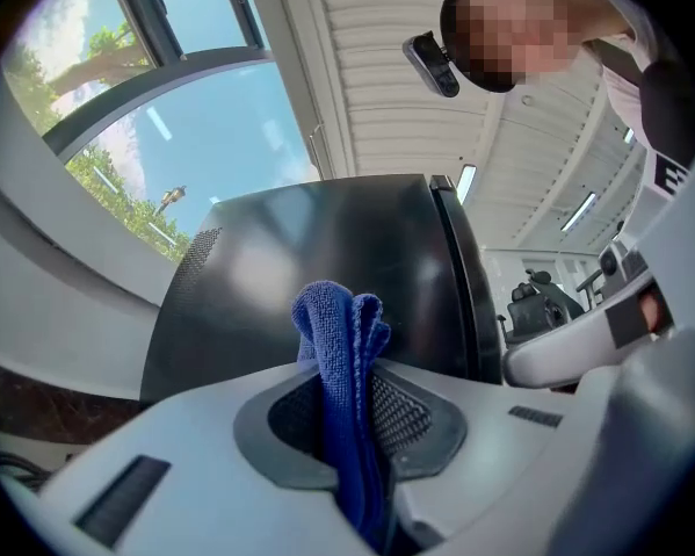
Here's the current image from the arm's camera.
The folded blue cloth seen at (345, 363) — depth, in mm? 84
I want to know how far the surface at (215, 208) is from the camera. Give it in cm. 24
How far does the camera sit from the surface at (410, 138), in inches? 78
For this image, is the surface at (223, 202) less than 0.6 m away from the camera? Yes.
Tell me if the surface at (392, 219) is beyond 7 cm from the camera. Yes.
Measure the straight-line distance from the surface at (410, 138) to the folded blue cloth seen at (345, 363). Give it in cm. 288
